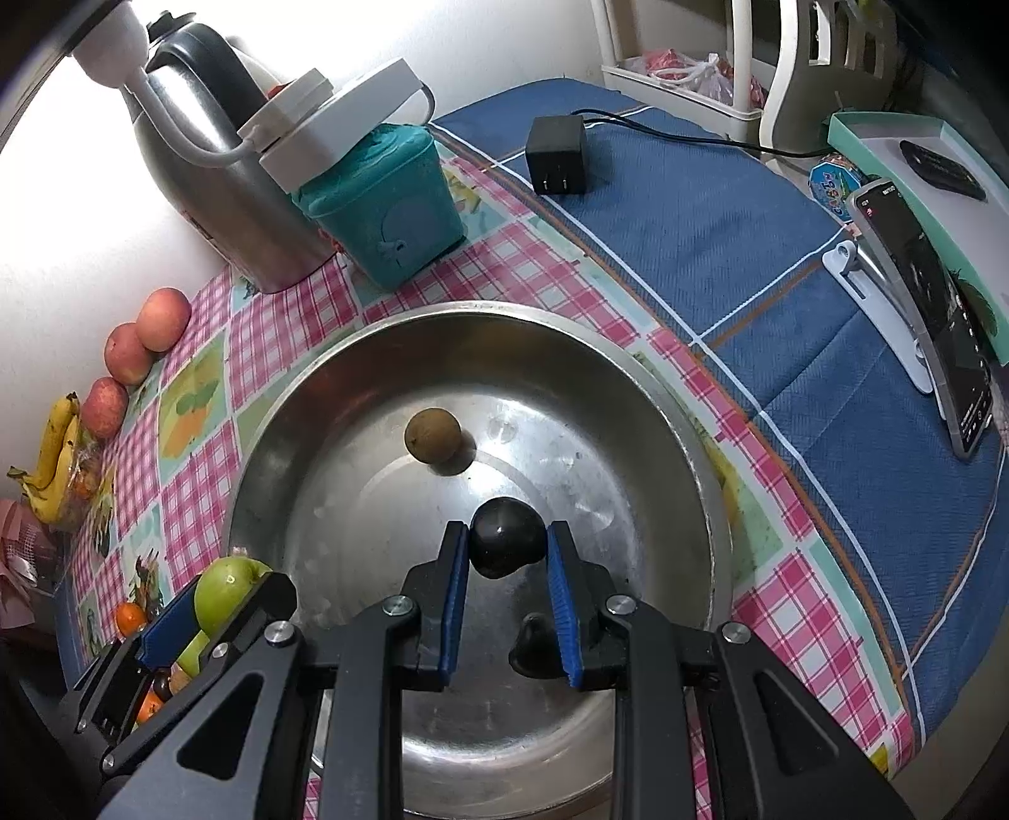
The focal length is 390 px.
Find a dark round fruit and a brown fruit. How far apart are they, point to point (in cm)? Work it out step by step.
Dark round fruit: pixel (506, 530), depth: about 11.3 cm
Brown fruit: pixel (432, 436), depth: about 16.2 cm
Difference across the image: about 4.1 cm
Depth difference = 16.2 - 11.3 = 4.9 cm
Straight-line distance = sqrt(difference across the image^2 + depth difference^2) = sqrt(4.1^2 + 4.9^2) = 6.4 cm
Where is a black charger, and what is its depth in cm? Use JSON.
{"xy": [555, 146], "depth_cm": 19.4}
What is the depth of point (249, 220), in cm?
20.6
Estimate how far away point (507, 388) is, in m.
0.178
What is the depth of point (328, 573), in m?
0.174
